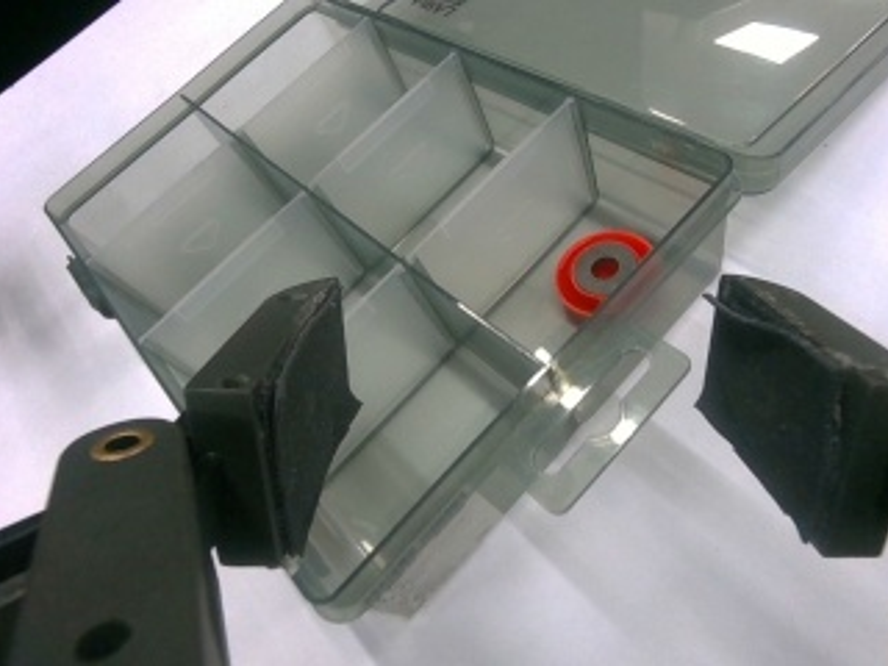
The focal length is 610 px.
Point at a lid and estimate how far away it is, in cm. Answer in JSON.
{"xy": [742, 70], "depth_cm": 20.2}
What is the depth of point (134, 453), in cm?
6.7
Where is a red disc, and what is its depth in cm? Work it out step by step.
Location: (581, 298)
Opposite edges: (561, 300), (629, 231)
Size in pixels = sqrt((629 - 561)**2 + (300 - 231)**2) = 97 px
Actual size ~ 2.9 cm
Depth = focal length * actual size / size in pixels = 610 * 2.9 / 97 = 18.2 cm
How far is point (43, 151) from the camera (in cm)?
33.0
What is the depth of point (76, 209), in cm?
21.8
